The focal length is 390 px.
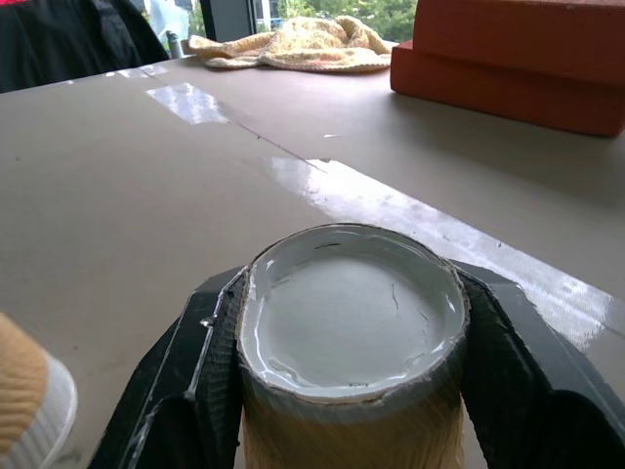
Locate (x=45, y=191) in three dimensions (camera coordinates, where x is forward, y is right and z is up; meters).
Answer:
(0.293, -0.204, 0.035)

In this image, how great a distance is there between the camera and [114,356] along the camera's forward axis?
6.87 inches

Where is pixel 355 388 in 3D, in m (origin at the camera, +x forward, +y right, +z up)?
(0.068, 0.008, -0.027)

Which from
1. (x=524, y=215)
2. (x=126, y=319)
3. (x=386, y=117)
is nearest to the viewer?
(x=126, y=319)

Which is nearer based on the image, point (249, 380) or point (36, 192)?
point (249, 380)

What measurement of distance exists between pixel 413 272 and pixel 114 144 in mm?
347

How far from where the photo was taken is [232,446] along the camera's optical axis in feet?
0.235

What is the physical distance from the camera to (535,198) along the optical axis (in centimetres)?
25.0

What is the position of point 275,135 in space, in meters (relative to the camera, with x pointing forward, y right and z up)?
(0.348, -0.030, 0.091)

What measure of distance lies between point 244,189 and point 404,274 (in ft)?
0.675

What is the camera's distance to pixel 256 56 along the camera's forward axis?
0.558m

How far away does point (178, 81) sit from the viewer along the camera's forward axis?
50.4 centimetres

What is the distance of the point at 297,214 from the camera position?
25.2cm

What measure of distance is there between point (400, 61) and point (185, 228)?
285 mm

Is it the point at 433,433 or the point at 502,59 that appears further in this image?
the point at 502,59

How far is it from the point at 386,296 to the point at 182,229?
7.44 inches

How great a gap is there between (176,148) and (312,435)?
319mm

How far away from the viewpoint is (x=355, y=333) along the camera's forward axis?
8.0cm

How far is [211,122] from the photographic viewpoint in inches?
15.06

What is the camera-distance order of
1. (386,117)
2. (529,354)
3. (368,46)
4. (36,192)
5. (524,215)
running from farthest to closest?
(368,46) → (386,117) → (36,192) → (524,215) → (529,354)

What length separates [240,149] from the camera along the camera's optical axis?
1.085 feet

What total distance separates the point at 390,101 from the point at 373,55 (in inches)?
5.40

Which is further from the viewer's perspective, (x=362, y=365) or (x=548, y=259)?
(x=548, y=259)
